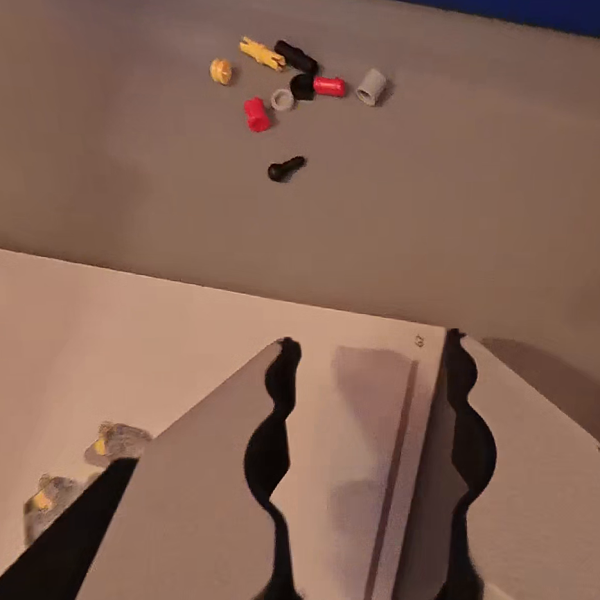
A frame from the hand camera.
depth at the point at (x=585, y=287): 161mm
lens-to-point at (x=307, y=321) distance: 179mm
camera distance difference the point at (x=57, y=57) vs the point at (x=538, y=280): 71mm
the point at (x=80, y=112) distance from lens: 227mm
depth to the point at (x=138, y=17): 234mm
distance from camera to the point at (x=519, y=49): 192mm
